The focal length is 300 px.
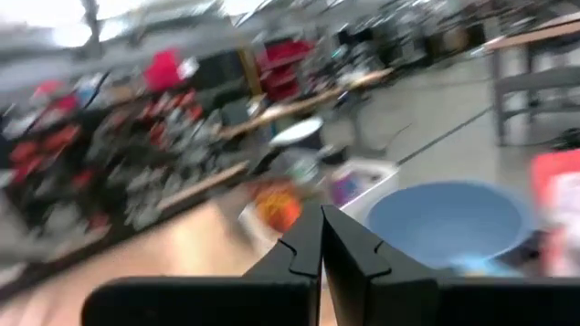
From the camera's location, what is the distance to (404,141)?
10.130ft

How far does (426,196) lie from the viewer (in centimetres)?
36.2

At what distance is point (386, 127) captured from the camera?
12.096 feet

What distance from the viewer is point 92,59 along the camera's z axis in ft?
12.566

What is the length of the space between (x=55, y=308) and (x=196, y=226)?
10.14 inches

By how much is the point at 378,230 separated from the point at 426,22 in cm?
531.8

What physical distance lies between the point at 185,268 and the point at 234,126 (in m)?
2.025

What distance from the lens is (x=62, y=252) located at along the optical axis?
0.612 meters

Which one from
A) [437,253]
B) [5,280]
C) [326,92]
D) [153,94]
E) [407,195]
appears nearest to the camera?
[437,253]

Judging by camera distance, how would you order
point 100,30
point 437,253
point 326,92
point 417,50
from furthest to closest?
point 417,50 > point 100,30 > point 326,92 > point 437,253

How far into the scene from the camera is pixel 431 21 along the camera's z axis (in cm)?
464.1

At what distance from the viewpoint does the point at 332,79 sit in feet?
9.614

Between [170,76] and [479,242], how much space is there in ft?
7.646

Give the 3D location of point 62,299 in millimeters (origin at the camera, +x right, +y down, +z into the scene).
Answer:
(-389, 233, 498)

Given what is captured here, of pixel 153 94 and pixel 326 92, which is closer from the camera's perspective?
pixel 153 94

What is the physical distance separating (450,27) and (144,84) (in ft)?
15.154

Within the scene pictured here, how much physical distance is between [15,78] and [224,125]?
2979 mm

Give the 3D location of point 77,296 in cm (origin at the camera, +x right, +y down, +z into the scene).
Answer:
(-36.1, 22.6, 49.4)

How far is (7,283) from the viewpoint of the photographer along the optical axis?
571 mm

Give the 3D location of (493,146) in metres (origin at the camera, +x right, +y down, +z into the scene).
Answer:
(1.716, -0.138, 2.462)

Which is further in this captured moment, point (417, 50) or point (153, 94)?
point (417, 50)

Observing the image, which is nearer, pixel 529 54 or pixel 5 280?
pixel 5 280

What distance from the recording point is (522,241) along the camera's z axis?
228mm
